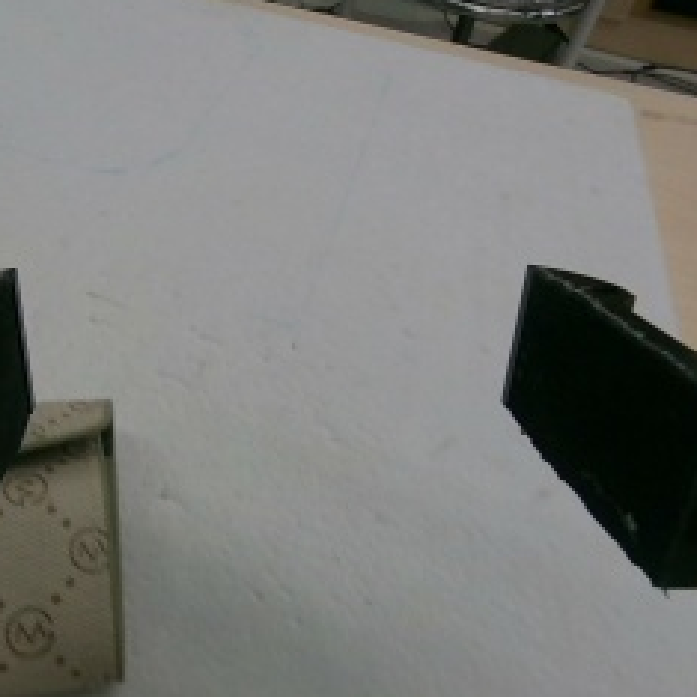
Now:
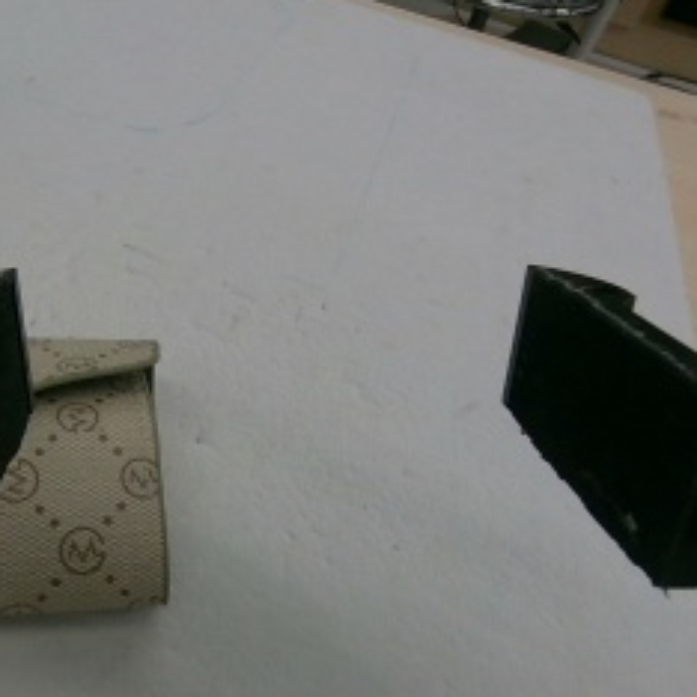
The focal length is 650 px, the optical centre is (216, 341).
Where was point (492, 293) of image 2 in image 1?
[469, 319]
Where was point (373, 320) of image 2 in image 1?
[345, 356]
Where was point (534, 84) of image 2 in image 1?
[511, 95]
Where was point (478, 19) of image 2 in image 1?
[464, 23]
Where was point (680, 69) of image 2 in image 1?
[675, 60]
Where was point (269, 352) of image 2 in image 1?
[237, 398]
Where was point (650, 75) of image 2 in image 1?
[645, 68]
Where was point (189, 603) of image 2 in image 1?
[150, 675]
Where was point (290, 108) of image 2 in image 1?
[260, 138]
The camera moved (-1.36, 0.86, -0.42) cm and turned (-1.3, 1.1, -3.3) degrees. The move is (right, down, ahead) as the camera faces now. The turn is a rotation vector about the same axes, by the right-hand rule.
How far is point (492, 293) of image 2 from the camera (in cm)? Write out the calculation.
Match in image 1: (469, 319)
Lens distortion: small
With the camera's turn undone = (469, 319) rotated by (1.3, -1.1, 3.3) degrees = (456, 319)
Shift in x = 456 - 492 = -36 px
Pixels from centre = 456 - 216 = 240 px
Depth = (focal length * move right - pixels from centre * move ahead) / shift = (650 * (-1.36) - 240 * (-0.42)) / (-36) = (-884 - (-100.8)) / (-36) = -783.2 / (-36) = 21.8 cm
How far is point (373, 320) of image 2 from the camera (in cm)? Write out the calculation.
Match in image 1: (345, 356)
Lens distortion: small
With the camera's turn undone = (345, 356) rotated by (1.3, -1.1, 3.3) degrees = (331, 348)
Shift in x = 331 - 373 = -42 px
Pixels from centre = 331 - 216 = 115 px
Depth = (focal length * move right - pixels from centre * move ahead) / shift = (650 * (-1.36) - 115 * (-0.42)) / (-42) = (-884 - (-48.3)) / (-42) = -835.7 / (-42) = 19.9 cm
